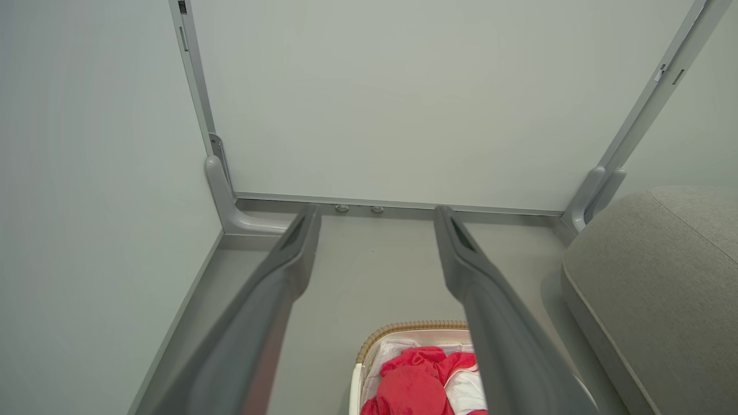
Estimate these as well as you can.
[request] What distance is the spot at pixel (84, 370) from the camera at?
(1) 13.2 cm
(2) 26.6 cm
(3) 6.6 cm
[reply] 2
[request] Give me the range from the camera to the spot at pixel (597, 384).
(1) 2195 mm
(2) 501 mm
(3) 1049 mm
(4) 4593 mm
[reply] 2
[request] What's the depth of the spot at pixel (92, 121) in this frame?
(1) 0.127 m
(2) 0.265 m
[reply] 2
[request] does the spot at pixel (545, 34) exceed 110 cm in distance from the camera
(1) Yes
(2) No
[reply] 2
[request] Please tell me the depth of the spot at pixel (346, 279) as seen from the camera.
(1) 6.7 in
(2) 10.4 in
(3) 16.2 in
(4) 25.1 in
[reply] 4
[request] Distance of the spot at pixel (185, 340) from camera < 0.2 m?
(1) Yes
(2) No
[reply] 2
